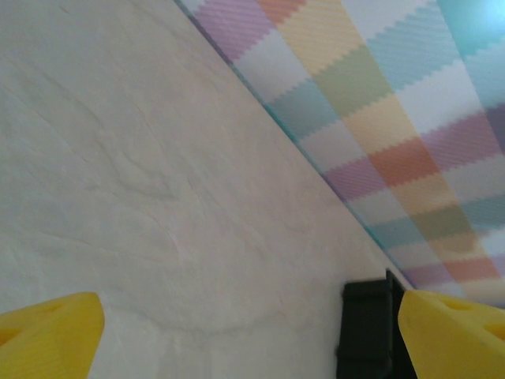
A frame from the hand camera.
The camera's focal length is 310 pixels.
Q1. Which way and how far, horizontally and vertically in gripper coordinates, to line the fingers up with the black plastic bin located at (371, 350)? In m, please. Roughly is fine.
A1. Right 0.16 metres; down 0.29 metres.

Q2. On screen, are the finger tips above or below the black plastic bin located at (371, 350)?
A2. Above.

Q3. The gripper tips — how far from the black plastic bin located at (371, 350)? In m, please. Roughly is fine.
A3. About 0.39 metres.

